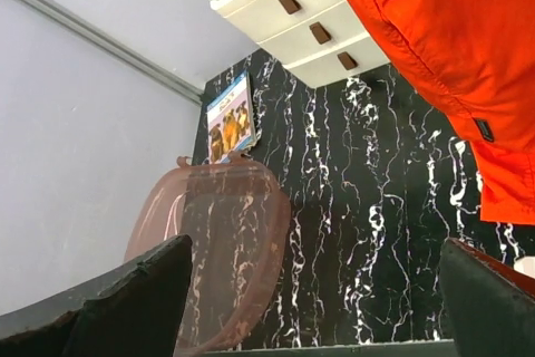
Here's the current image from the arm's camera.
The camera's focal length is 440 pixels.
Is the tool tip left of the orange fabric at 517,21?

yes

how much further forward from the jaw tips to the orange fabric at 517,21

Still 277 mm.

